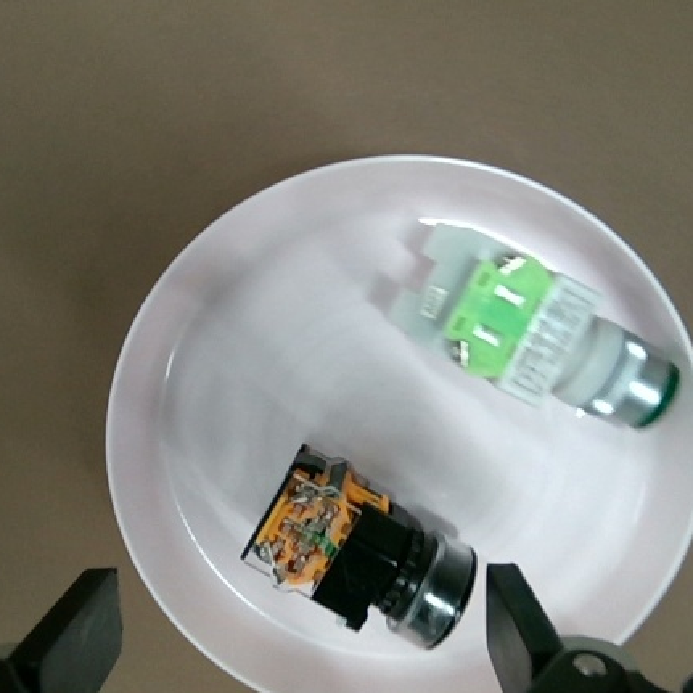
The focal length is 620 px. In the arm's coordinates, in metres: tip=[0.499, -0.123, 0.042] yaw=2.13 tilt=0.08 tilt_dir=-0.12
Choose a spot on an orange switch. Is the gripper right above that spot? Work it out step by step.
Orange switch: at (354, 547)
Spot straight below the gripper: (309, 536)
Offset right in the image ≈ 0.014 m
Offset up in the image ≈ -0.003 m
Image right, in the arm's axes = (cos(yaw), sin(yaw)) = (cos(2.13), sin(2.13)) = (-0.531, 0.848)
Image up, in the arm's axes = (-sin(yaw), cos(yaw)) = (-0.848, -0.531)
Move = offset right × image right + offset up × image up = 0.014 × (-0.531, 0.848) + (-0.003) × (-0.848, -0.531) = (-0.005, 0.013) m
Goal = tip + move = (0.499, -0.123) + (-0.005, 0.013) = (0.494, -0.110) m
Distance to move = √((-0.005)² + 0.013²) = 0.014 m
Lined up (within 0.02 m)? 0.014 < 0.02, so yes
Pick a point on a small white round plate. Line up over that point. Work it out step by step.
Small white round plate: at (169, 446)
Spot straight below the gripper: (309, 536)
Offset right in the image ≈ -0.049 m
Offset up in the image ≈ 0.020 m
Image right, in the arm's axes = (cos(yaw), sin(yaw)) = (cos(2.13), sin(2.13)) = (-0.531, 0.848)
Image up, in the arm's axes = (-sin(yaw), cos(yaw)) = (-0.848, -0.531)
Move = offset right × image right + offset up × image up = -0.049 × (-0.531, 0.848) + 0.020 × (-0.848, -0.531) = (0.009, -0.052) m
Goal = tip + move = (0.499, -0.123) + (0.009, -0.052) = (0.508, -0.175) m
Distance to move = √(0.009² + (-0.052)²) = 0.053 m
Lined up to begin with (within 0.02 m)? 0.053 ≥ 0.02, so no
